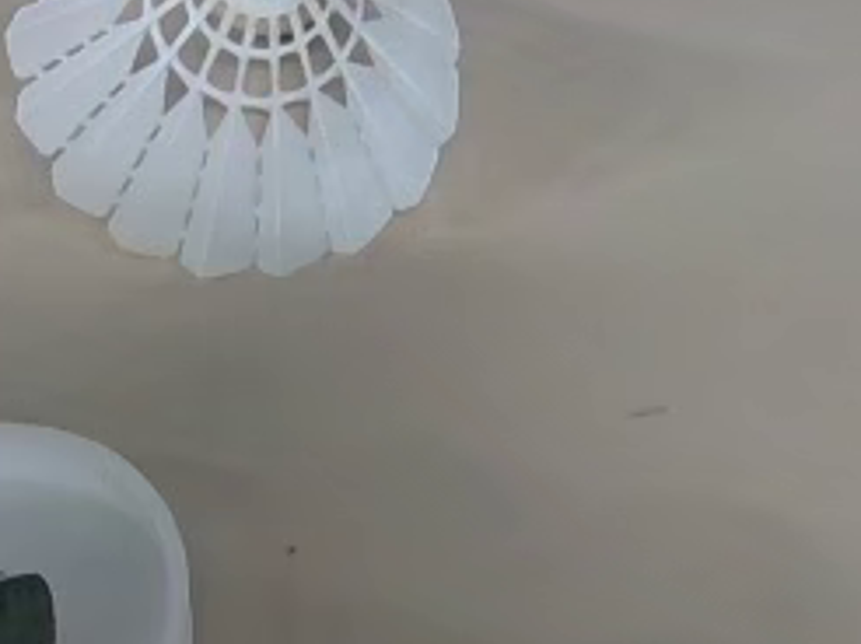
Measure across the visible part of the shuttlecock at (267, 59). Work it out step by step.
Real size ≈ 6.6 cm
Edge pixels: (12, 59), (456, 59)
Size in the image = 456 − 12 = 444 px
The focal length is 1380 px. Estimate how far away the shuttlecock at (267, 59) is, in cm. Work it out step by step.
Distance from the camera = focal length × real size ÷ size in the image = 1380 × 6.6 ÷ 444 = 20.5 cm
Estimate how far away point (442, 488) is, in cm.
16.0
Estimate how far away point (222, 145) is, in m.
0.201
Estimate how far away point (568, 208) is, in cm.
18.6
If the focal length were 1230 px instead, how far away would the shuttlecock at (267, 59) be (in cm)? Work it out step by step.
Distance from the camera = focal length × real size ÷ size in the image = 1230 × 6.6 ÷ 444 = 18.3 cm
